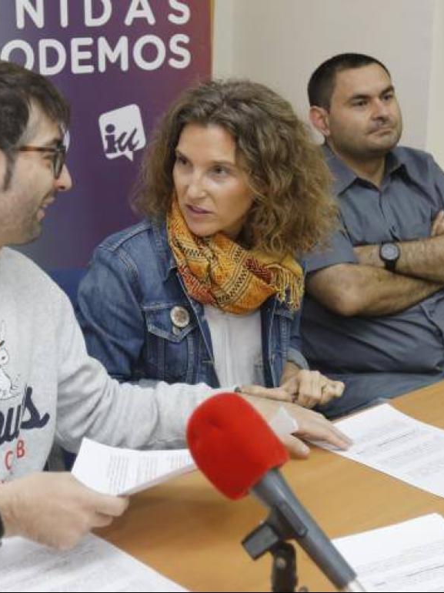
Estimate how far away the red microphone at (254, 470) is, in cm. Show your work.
Edge pixels: (223, 392), (337, 589)
True size parallel to the image plane ≈ 23.3 cm
Apparent size = √((337 - 223)² + (589 - 392)²) = 228 px
Focal length ≈ 920 px
Distance = focal length · true size / apparent size = 920 · 23.3 / 228 = 94.0 cm
